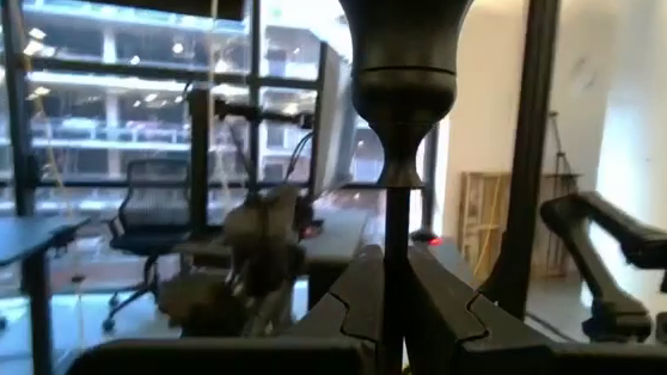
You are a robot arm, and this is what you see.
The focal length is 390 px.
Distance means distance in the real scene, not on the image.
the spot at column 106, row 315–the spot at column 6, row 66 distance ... 179 centimetres.
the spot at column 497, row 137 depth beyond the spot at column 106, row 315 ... 70 centimetres.
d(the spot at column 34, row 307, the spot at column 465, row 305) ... 224 centimetres.
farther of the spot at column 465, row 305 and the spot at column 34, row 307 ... The spot at column 34, row 307.
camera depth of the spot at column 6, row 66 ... 268 centimetres.
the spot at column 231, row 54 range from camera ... 305 centimetres.
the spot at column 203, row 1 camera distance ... 283 centimetres.
